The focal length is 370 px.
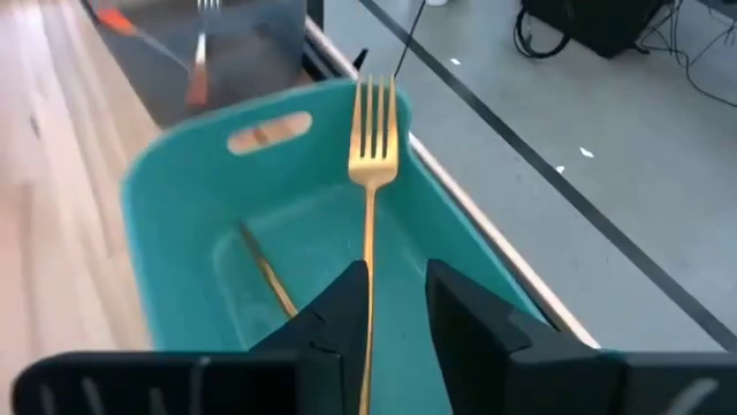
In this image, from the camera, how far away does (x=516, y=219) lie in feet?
4.156

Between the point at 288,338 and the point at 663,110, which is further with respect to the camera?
the point at 663,110

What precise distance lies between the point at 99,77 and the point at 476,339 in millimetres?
353

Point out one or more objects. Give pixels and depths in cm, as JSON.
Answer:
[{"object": "teal bin", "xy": [173, 231], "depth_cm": 18.4}, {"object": "gold fork", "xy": [371, 137], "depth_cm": 20.4}]

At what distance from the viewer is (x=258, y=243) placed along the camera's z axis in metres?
0.228

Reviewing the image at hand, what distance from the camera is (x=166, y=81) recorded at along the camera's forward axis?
246 mm

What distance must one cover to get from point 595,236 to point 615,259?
3.67 inches

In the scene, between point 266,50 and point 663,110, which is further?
point 663,110

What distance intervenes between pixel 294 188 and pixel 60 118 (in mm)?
191

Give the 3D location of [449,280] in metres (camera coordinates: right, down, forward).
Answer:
(0.020, 0.017, 0.090)

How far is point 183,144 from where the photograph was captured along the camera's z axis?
0.175m

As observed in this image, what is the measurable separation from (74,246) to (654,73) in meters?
2.379

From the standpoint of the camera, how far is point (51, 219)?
22.8 cm

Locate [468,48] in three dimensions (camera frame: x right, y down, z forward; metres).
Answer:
(0.497, -0.777, 1.799)

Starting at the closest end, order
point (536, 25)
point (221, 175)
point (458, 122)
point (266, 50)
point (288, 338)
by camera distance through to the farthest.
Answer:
point (288, 338) → point (221, 175) → point (266, 50) → point (458, 122) → point (536, 25)

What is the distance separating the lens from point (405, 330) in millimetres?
208

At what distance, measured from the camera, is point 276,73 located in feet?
0.959

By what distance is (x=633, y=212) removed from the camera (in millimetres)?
1335
